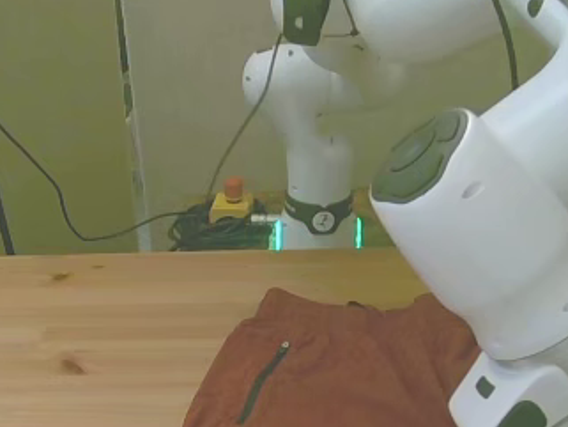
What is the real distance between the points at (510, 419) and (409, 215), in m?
0.136
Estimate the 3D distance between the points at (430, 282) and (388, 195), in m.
0.059
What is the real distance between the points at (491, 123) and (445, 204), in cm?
11.4
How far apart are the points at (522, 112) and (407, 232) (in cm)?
12.0
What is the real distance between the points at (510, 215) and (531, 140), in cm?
8.4
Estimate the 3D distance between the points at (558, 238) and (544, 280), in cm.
2.4
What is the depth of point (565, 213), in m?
0.388
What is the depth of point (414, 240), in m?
0.392
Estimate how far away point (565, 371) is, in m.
0.392
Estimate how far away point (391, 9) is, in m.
0.564
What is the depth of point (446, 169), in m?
0.371
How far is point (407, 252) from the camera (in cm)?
40.5
